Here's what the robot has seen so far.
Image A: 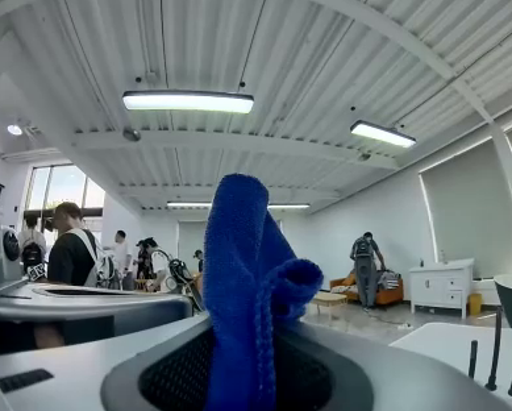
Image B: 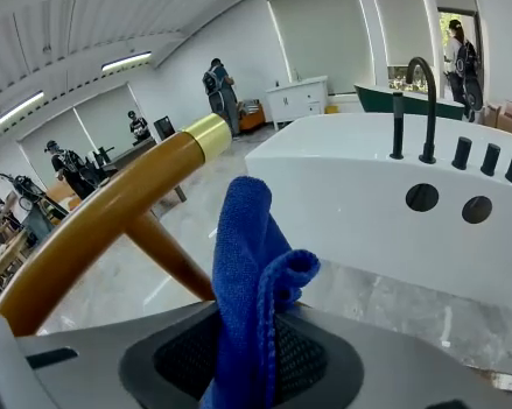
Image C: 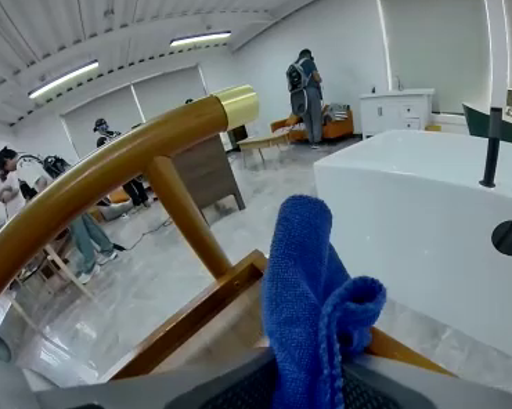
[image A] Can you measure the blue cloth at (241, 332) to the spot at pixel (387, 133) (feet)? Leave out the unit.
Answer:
9.5
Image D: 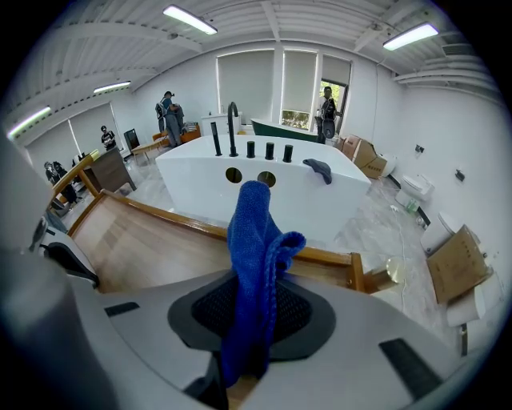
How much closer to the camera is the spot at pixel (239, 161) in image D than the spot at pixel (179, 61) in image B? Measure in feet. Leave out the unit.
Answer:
9.7
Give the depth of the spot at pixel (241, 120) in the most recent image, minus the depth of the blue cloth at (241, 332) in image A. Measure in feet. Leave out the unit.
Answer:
9.7
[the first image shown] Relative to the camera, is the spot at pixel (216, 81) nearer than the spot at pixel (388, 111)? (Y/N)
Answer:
Y.
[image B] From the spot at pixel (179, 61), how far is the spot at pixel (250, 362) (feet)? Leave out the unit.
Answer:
17.9
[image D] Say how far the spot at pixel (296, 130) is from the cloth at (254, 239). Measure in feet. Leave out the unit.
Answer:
7.8
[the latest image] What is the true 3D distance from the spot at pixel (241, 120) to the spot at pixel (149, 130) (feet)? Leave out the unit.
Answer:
10.9
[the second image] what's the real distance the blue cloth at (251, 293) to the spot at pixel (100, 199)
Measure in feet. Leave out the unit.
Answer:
0.3
